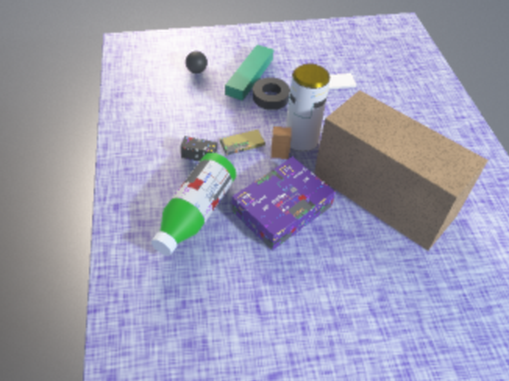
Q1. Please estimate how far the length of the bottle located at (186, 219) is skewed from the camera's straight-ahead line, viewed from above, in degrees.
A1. 23

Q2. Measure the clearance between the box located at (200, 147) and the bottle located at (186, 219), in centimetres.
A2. 1.9

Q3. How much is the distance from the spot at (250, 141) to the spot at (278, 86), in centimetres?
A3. 13.1

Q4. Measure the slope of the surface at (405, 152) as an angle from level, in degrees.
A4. 0

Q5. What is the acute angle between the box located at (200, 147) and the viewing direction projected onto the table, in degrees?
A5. 81

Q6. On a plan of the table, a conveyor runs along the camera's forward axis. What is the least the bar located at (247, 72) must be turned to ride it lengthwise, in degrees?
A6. 22

